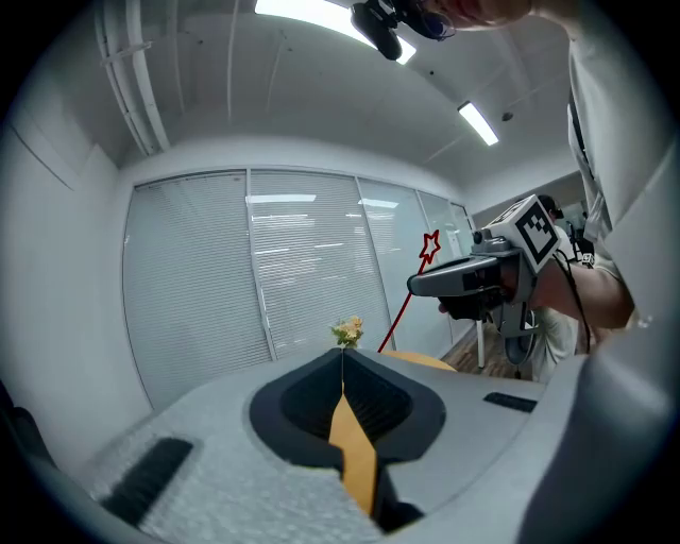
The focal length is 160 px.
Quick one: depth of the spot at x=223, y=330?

~35.8 in

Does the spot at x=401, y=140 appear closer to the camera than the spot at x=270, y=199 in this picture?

no

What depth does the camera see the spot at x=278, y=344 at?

~41.8 in

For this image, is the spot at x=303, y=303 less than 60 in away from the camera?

yes

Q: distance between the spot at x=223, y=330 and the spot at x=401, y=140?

~132.3 in

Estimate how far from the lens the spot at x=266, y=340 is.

~40.6 in

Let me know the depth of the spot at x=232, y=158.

~41.9 in

